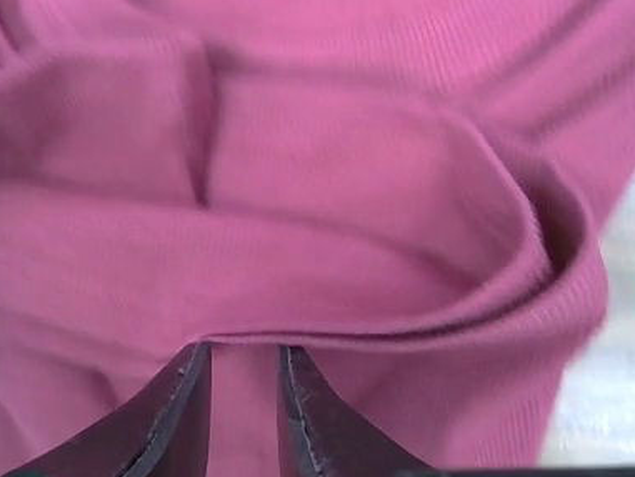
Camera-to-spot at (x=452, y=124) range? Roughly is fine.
16 centimetres
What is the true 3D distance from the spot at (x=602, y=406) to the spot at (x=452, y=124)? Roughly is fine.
8 centimetres
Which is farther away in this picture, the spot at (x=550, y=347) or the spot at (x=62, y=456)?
the spot at (x=550, y=347)
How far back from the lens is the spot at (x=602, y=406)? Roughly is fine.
18 centimetres
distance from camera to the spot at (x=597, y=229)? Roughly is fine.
16 centimetres
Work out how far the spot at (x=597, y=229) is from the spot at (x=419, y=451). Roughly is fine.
7 centimetres
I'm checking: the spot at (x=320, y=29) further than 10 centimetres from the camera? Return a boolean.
true
